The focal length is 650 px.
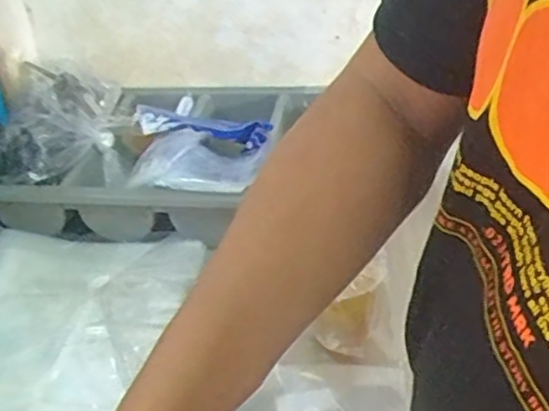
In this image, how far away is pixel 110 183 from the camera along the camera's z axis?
32.37 inches

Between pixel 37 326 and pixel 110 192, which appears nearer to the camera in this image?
pixel 37 326

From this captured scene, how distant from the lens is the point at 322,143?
0.35m

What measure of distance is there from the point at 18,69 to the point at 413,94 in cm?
67.0

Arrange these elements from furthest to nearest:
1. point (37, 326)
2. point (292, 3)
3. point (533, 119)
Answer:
point (292, 3) > point (37, 326) > point (533, 119)

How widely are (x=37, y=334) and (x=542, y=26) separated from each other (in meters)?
0.61

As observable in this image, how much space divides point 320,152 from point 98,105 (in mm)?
581

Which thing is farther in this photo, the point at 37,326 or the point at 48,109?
the point at 48,109

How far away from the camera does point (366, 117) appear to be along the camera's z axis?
1.172ft

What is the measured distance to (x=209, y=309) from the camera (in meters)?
0.31

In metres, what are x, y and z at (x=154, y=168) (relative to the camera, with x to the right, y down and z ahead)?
(-0.138, -0.042, 0.744)

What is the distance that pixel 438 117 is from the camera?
1.187 feet

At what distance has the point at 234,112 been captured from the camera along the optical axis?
884mm

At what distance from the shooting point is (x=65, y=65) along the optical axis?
90.9 centimetres

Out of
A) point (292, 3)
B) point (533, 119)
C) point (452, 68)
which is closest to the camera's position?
point (533, 119)

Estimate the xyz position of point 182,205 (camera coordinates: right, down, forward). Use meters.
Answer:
(-0.105, 0.000, 0.737)

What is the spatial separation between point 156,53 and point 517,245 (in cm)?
73.2

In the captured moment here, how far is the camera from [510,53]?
215mm

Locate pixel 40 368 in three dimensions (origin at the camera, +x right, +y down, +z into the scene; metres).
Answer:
(-0.234, 0.163, 0.644)

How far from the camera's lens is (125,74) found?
917mm

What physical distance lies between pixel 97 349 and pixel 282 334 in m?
0.39

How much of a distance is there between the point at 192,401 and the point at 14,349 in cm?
43.9

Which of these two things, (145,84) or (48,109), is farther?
(145,84)
